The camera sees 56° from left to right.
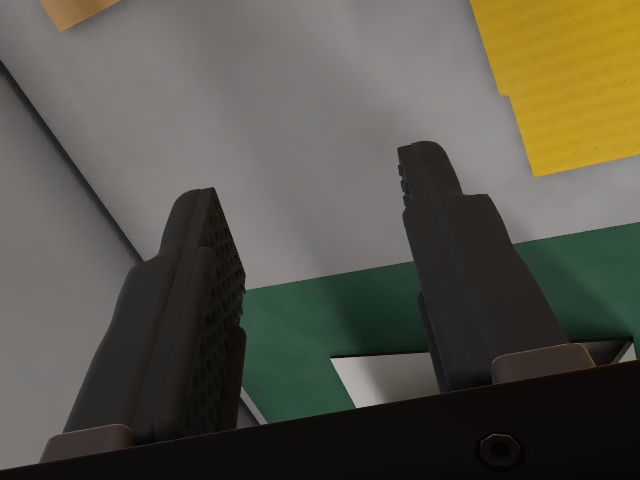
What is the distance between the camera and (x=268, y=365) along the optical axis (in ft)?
1.512

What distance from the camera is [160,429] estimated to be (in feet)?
0.284

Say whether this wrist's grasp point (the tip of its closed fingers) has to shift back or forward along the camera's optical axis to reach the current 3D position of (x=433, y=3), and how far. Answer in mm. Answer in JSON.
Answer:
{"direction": "forward", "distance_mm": 115}

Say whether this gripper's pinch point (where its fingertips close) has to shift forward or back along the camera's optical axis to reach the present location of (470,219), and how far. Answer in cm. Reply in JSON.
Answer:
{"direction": "back", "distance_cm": 4.4}

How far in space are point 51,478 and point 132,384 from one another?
25 mm

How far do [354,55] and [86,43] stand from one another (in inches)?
6.05

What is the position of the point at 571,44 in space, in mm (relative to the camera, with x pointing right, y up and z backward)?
(107, 83, -258)

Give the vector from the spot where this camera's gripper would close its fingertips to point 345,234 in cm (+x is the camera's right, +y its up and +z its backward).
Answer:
(1.6, -0.3, -20.8)

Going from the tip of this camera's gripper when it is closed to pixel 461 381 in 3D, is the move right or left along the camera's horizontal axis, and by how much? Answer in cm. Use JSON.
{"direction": "right", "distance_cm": 2.0}

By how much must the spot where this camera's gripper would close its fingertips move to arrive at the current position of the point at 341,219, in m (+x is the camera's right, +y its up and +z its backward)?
(0.013, 0.006, -0.203)

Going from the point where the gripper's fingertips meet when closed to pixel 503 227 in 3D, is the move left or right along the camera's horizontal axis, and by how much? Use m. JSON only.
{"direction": "right", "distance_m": 0.033}

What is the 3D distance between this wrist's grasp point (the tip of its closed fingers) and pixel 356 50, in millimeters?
163

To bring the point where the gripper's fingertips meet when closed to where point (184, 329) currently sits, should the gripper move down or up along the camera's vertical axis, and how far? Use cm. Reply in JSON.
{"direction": "down", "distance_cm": 2.2}

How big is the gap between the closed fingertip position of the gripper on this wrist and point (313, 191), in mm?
198

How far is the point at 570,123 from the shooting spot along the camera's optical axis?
0.278 metres

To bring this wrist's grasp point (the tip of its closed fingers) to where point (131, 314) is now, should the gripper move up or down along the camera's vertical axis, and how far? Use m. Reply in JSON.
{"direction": "down", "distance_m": 0.020}

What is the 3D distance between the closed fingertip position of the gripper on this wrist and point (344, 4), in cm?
16.4

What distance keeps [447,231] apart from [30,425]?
31.9cm

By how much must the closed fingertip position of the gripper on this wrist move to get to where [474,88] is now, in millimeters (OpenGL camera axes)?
(73, 65, -132)

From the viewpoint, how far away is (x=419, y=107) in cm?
29.9
